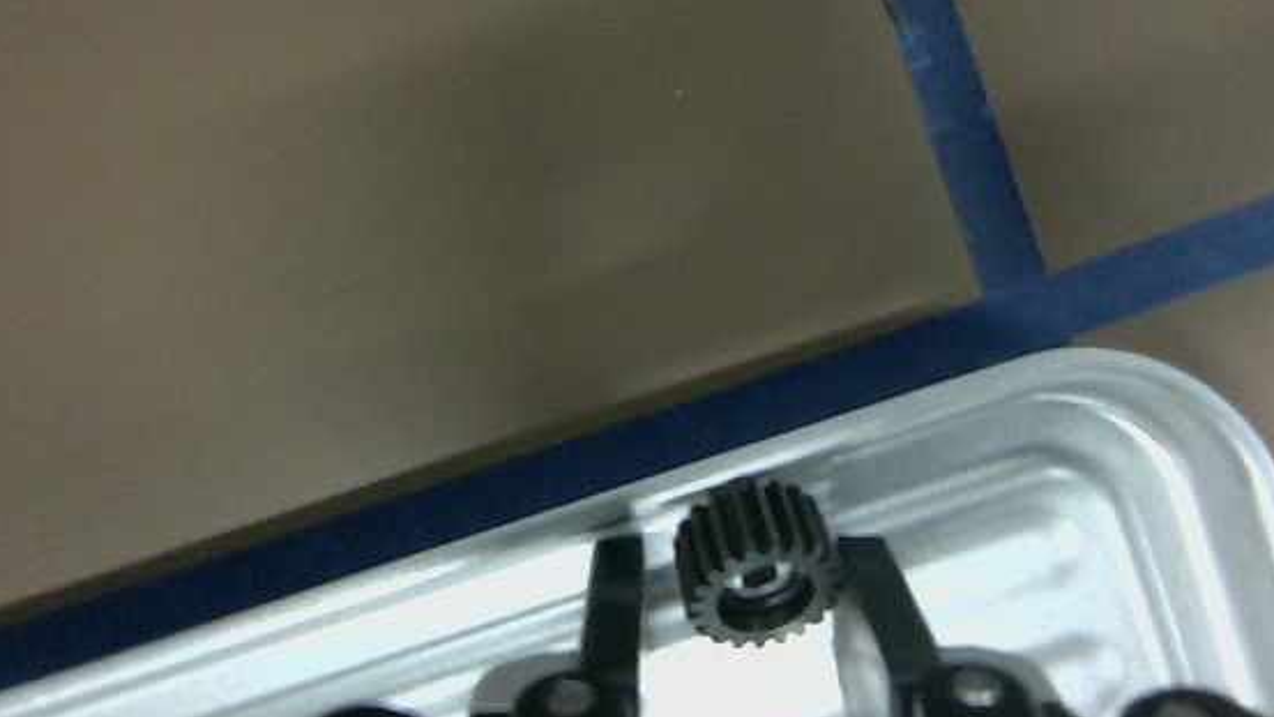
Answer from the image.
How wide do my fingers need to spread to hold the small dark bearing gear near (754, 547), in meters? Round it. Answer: 0.02 m
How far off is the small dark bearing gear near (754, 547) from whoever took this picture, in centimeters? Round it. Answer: 14 cm
